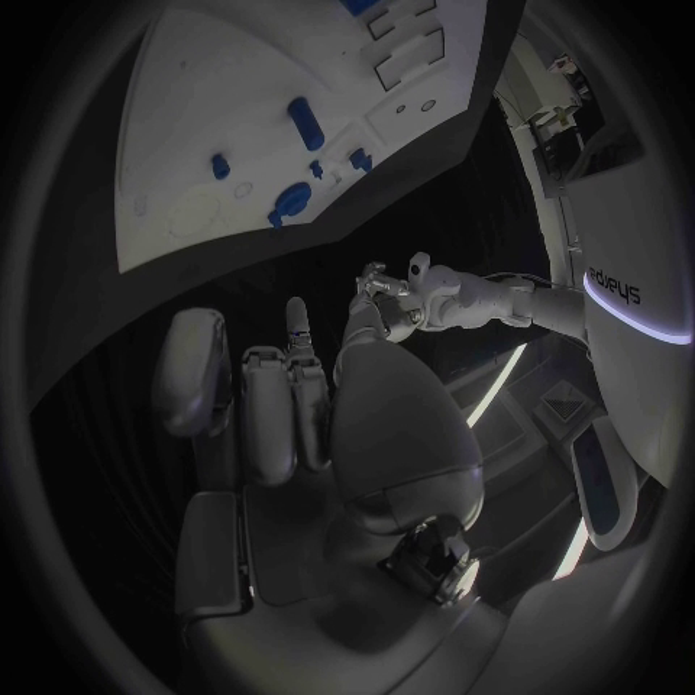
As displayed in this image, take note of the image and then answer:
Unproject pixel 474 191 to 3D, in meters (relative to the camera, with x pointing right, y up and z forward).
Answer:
(0.870, 0.816, 0.958)

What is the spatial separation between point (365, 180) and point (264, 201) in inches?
9.40

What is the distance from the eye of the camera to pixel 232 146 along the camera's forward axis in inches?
4.20

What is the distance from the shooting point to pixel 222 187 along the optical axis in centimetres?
15.2

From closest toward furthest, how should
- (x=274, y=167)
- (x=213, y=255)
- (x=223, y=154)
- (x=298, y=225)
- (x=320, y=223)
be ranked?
(x=223, y=154), (x=274, y=167), (x=213, y=255), (x=298, y=225), (x=320, y=223)

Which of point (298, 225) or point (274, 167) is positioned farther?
point (298, 225)

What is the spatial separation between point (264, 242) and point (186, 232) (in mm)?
210

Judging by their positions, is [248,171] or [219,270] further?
[219,270]

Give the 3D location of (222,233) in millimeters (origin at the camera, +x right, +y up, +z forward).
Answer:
(-171, 127, 227)

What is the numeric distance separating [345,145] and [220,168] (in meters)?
0.168

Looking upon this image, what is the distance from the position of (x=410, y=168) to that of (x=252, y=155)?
0.436 meters

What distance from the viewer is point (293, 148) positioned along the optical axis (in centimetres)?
15.8

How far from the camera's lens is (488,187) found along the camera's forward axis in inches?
37.98

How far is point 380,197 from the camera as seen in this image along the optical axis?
0.526 meters

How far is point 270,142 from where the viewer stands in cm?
12.9

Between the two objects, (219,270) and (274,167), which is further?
(219,270)

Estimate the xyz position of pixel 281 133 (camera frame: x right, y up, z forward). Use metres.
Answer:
(-0.054, 0.149, 0.126)

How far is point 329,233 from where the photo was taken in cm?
61.8

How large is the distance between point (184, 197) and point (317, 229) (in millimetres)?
413

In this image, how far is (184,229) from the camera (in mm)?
160

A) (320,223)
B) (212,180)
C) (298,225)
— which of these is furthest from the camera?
(320,223)

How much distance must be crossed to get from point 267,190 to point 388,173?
30.6 cm

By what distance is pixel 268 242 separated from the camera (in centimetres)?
37.9
